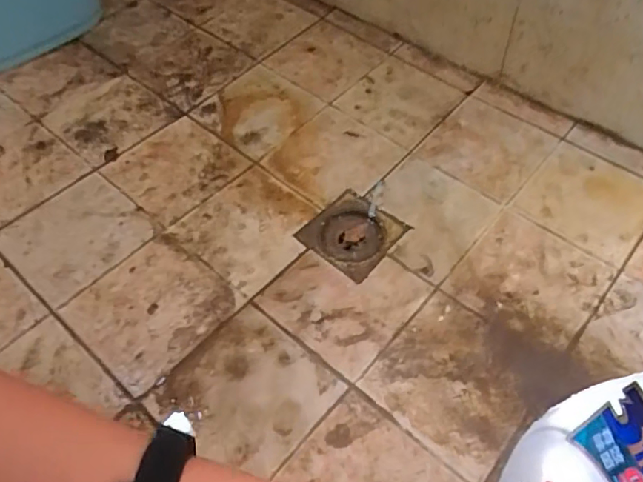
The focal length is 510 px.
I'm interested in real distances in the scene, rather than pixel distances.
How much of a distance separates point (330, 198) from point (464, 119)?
233mm

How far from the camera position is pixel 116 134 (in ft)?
2.370

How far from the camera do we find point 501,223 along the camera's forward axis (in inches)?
24.15

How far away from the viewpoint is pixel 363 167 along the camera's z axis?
0.678 m

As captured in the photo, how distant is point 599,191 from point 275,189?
41.1cm

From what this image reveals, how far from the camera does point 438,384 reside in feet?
1.678

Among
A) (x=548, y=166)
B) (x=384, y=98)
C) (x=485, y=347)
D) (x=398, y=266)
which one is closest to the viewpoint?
(x=485, y=347)

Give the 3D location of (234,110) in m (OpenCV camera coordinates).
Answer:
(-0.125, -0.188, 0.750)

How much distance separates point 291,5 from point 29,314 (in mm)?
627

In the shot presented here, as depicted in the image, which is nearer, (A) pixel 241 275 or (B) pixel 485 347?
(B) pixel 485 347

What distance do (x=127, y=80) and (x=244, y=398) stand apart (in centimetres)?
53.4

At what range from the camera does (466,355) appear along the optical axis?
0.527 metres

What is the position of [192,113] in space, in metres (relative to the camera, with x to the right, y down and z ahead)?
(-0.185, -0.183, 0.750)

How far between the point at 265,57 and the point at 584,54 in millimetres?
456

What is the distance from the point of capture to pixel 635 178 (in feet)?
2.071

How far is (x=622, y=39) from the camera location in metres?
0.581

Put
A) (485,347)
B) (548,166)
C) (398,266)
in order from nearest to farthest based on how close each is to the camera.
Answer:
(485,347) → (398,266) → (548,166)

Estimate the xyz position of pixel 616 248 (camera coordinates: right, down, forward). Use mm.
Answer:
(345, 9, 581)

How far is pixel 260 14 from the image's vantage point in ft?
2.843

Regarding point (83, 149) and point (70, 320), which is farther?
point (83, 149)

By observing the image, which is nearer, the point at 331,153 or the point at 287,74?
the point at 331,153

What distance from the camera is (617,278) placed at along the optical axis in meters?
0.559

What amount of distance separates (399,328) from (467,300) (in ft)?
0.276
